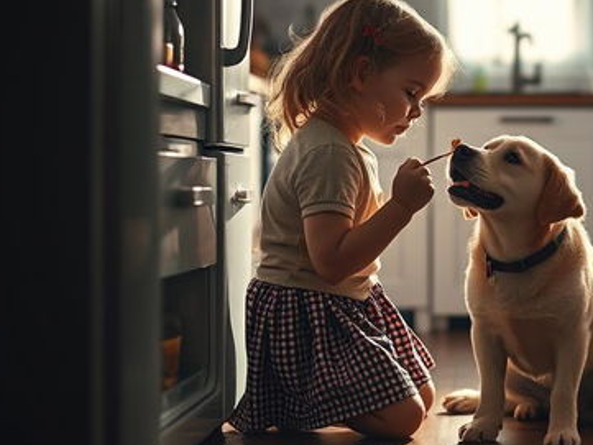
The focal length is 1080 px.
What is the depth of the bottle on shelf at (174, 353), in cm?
196.0
